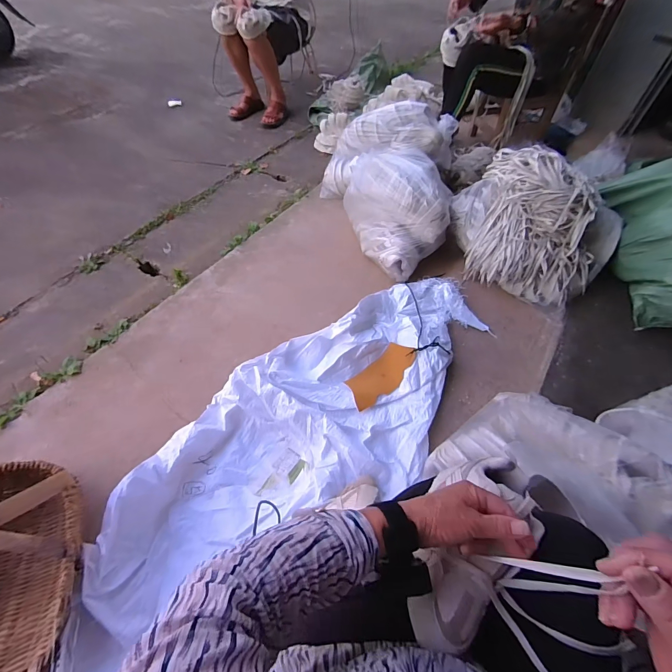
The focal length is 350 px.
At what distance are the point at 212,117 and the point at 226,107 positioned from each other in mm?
121

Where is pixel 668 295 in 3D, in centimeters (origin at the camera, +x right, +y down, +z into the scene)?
(100.6, -12.3, 106.2)

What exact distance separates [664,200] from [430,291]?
75.2cm

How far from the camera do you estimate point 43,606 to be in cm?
68.4

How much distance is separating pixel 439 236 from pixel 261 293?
662mm

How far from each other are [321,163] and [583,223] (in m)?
1.332

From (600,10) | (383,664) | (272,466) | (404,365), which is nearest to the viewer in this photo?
(383,664)

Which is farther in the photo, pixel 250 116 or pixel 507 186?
pixel 250 116

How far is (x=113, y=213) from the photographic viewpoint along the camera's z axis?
188.0cm

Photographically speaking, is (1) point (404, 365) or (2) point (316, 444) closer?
(2) point (316, 444)

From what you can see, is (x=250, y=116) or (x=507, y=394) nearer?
(x=507, y=394)

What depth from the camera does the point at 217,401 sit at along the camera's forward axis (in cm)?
96.1

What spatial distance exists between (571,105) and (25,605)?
303.2 centimetres

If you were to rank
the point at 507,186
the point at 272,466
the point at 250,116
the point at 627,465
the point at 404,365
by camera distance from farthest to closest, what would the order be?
the point at 250,116
the point at 507,186
the point at 404,365
the point at 272,466
the point at 627,465

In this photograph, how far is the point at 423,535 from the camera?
358mm

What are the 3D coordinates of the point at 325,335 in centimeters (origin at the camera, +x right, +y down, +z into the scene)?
(-3.3, -0.1, 106.6)

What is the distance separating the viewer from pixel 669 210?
1.069 metres

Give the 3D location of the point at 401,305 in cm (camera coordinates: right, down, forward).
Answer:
(22.0, -10.4, 118.6)

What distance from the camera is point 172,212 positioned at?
1.641 metres

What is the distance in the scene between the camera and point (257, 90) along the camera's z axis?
7.621ft

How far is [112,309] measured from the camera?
4.050 feet

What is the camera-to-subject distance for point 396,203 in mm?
1220

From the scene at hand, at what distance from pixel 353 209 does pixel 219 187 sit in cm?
77.5
